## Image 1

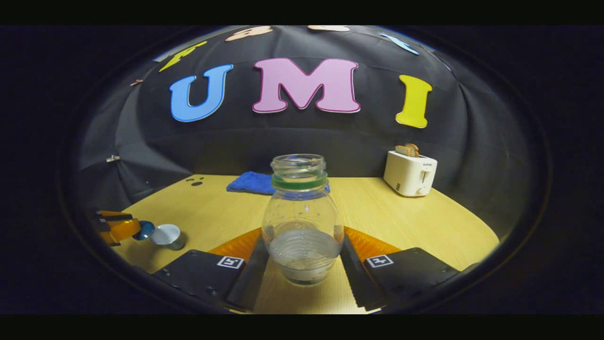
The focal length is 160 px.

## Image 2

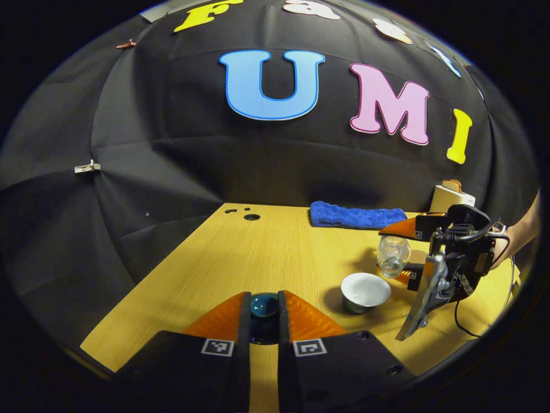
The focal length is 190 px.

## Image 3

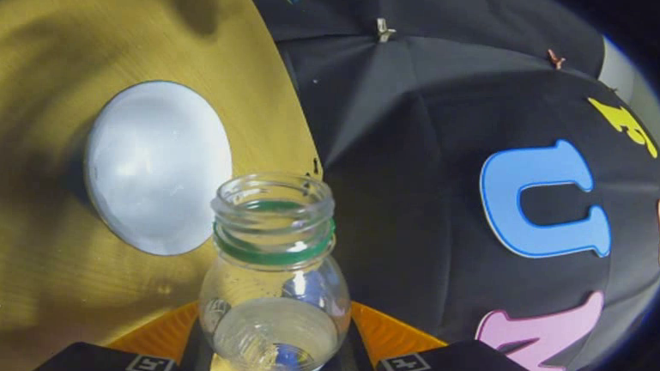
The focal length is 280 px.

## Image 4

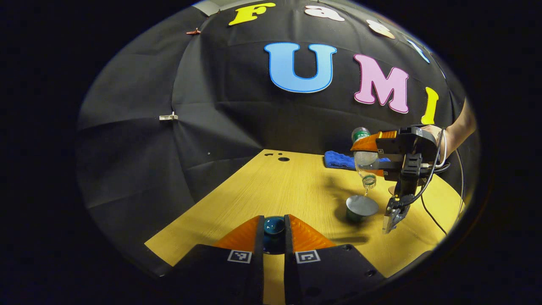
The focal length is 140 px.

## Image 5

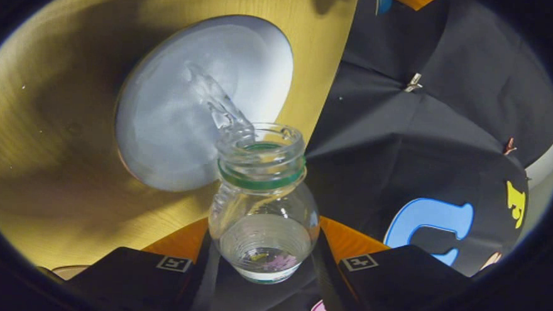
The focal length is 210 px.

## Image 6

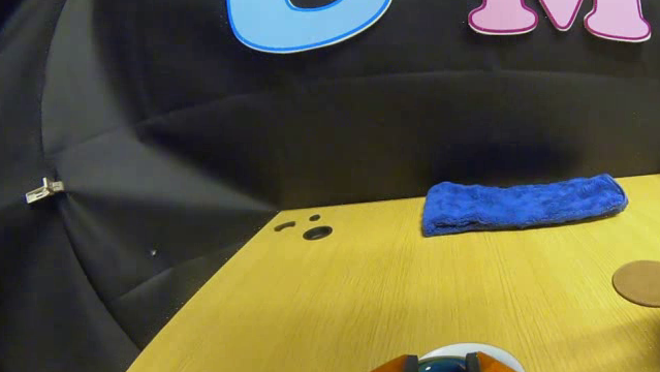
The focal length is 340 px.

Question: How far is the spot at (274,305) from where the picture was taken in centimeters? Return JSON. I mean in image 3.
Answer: {"value_cm": 8.7}

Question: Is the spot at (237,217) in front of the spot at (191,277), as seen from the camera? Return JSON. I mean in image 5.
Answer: {"value": false}

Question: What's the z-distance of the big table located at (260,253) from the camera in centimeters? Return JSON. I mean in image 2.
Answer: {"value_cm": 39.1}

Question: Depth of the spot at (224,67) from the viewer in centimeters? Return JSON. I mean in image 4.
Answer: {"value_cm": 53.0}

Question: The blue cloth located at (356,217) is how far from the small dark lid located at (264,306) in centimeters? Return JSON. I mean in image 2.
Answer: {"value_cm": 54.6}

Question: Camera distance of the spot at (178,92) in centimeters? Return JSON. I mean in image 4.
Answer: {"value_cm": 48.5}

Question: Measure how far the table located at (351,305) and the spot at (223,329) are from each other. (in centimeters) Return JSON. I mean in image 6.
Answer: {"value_cm": 16.5}

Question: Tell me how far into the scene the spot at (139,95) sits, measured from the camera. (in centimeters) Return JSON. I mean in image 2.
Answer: {"value_cm": 40.0}

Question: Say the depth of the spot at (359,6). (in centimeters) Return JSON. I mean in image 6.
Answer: {"value_cm": 45.7}

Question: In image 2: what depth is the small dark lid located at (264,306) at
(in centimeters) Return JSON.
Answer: {"value_cm": 10.8}

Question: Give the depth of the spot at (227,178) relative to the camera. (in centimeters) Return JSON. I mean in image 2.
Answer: {"value_cm": 62.6}

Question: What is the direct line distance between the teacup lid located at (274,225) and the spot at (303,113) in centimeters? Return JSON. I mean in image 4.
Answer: {"value_cm": 57.7}

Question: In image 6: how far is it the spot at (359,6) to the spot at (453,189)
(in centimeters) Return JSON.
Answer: {"value_cm": 41.2}

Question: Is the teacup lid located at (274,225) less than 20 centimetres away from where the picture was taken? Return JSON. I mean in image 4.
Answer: {"value": true}

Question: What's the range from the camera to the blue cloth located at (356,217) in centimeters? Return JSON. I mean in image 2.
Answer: {"value_cm": 57.3}

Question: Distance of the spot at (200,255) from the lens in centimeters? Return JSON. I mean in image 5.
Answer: {"value_cm": 8.6}

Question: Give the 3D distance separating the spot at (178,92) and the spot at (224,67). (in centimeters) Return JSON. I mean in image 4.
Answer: {"value_cm": 27.8}

